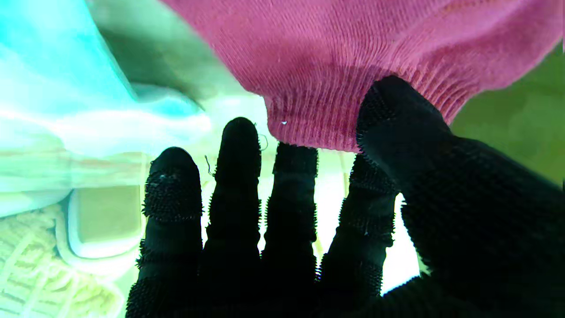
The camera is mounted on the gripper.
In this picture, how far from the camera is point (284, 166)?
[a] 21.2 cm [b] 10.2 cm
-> [b] 10.2 cm
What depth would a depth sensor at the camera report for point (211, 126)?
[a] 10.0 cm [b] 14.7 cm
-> [b] 14.7 cm
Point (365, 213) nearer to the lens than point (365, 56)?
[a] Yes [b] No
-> [b] No
